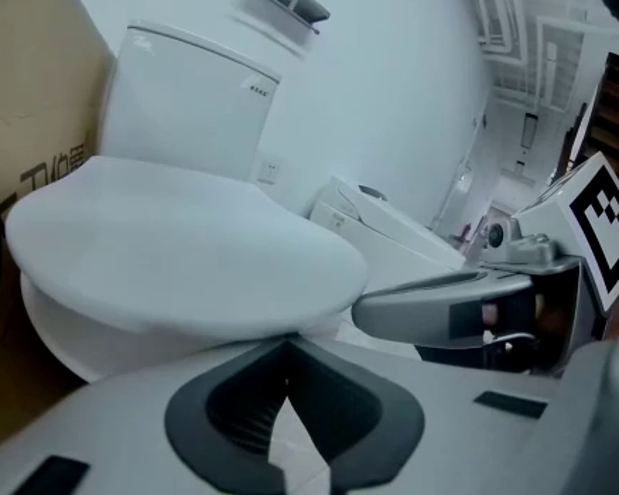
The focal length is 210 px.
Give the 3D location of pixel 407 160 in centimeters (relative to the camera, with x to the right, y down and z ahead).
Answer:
(72.5, -61.6, 142.7)

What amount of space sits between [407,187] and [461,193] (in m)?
1.714

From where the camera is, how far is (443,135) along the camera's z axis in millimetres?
1618

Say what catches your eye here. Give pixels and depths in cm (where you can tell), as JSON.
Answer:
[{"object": "tank", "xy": [185, 99], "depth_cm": 32.5}, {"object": "lid", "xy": [174, 255]}]

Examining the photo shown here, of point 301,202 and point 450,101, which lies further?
point 450,101

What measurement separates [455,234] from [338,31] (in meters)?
4.122

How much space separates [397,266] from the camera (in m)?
0.748

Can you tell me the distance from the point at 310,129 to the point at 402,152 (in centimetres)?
82.1

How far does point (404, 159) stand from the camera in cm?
139.1

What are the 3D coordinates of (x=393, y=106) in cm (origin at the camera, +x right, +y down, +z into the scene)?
(50.4, -79.5, 105.5)

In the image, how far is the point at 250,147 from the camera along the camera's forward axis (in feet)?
1.536

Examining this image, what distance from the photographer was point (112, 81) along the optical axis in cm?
22.6

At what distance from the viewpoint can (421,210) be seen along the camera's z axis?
6.732 ft

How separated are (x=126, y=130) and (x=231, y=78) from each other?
243mm

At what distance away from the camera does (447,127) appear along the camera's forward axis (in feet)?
5.302

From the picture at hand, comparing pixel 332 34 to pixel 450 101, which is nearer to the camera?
pixel 332 34

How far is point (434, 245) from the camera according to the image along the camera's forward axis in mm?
688

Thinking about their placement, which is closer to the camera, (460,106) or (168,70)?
(168,70)
